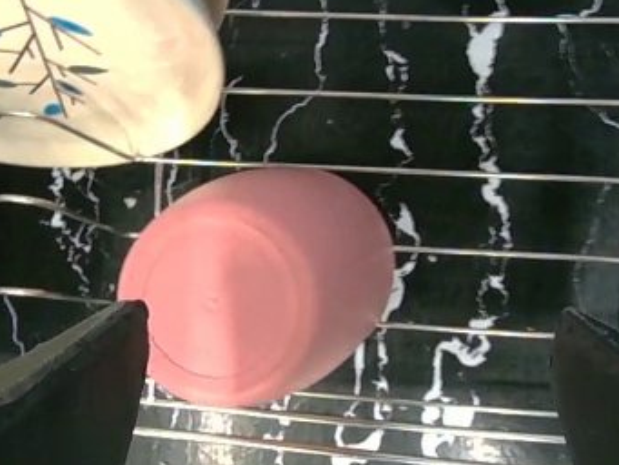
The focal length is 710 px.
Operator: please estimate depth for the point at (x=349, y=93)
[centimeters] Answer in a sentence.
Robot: Measured from the camera, the point at (x=349, y=93) is 27.5 centimeters away.
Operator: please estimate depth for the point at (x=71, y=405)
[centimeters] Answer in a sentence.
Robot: Measured from the camera, the point at (x=71, y=405) is 11.4 centimeters away.
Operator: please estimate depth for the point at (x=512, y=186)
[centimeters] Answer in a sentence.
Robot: Measured from the camera, the point at (x=512, y=186) is 29.1 centimeters away.
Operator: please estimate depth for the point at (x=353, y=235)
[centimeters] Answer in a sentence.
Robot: Measured from the camera, the point at (x=353, y=235) is 21.7 centimeters away.
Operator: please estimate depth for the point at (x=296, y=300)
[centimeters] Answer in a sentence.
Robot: Measured from the camera, the point at (x=296, y=300) is 17.4 centimeters away.
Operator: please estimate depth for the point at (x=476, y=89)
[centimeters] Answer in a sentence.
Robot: Measured from the camera, the point at (x=476, y=89) is 29.2 centimeters away.
